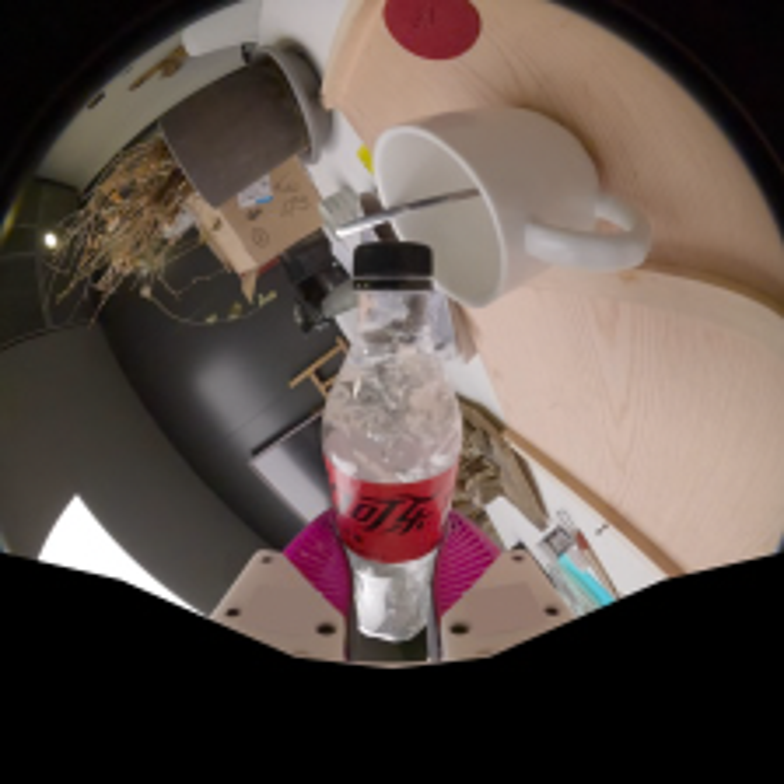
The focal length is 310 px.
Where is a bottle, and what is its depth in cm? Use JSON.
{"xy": [393, 421], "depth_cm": 9.3}
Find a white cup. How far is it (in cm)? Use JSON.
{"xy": [540, 201], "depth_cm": 7.9}
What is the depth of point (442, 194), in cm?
13.0
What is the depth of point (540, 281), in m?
0.174
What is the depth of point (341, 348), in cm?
235.7
